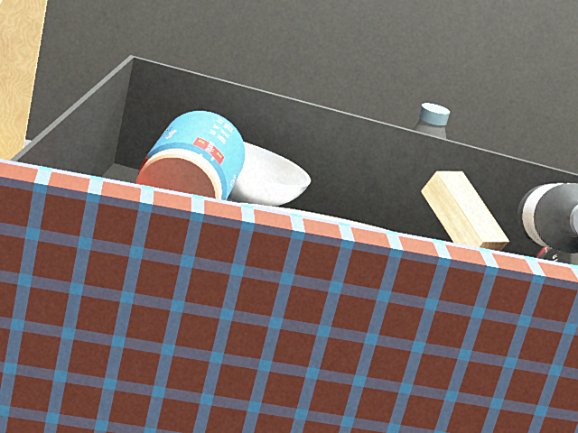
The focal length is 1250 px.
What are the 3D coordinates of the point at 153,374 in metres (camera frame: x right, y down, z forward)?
(-0.063, 0.074, 0.582)

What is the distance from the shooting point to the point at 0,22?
46.54 inches

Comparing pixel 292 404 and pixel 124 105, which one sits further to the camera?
pixel 124 105

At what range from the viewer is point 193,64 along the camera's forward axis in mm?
1597

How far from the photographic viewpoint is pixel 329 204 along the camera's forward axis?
129.4cm

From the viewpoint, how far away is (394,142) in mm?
1262

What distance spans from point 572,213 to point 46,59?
82.3cm

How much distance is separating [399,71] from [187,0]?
28.8 centimetres

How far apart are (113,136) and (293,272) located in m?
0.738

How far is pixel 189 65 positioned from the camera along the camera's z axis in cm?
159.7

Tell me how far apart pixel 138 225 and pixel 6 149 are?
2.347ft

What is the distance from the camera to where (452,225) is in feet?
3.637

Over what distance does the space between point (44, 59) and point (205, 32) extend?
0.205 metres

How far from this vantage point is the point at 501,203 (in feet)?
4.159

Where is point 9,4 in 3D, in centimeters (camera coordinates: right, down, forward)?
(-26.2, -19.9, 117.6)

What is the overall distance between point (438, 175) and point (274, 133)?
220 millimetres

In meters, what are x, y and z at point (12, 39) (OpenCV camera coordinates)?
(-0.262, -0.168, 1.189)

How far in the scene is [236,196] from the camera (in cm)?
115.5

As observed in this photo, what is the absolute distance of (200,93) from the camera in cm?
127.2
